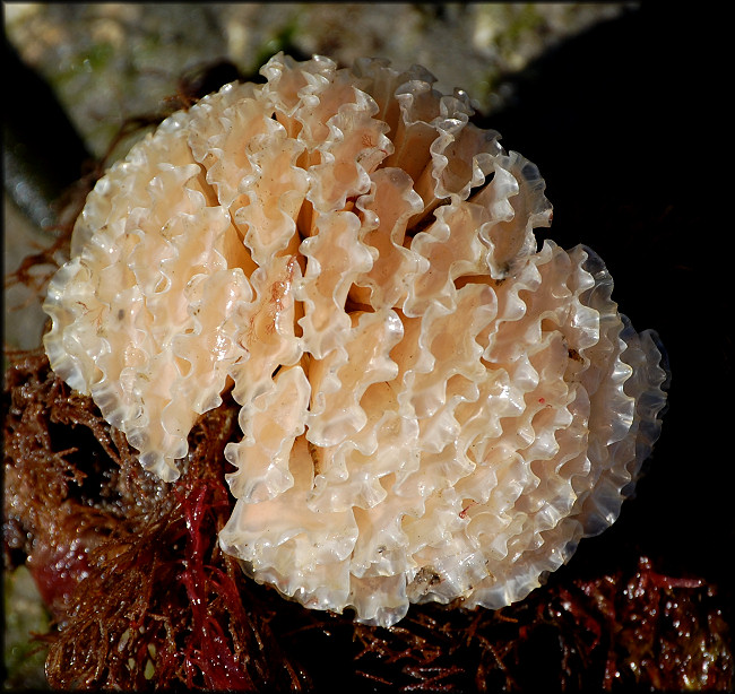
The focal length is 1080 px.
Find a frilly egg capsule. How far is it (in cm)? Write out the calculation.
Location: (361, 339)
Endpoints: (126, 158), (605, 525)
Size in the image = √((605 - 126)² + (525 - 158)²) = 603 px
True size ≈ 8.2 cm
Depth = focal length · true size / size in the image = 1080 · 8.2 / 603 = 14.7 cm
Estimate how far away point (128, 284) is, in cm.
15.1
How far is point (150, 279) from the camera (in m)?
0.146
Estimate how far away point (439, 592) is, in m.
0.156
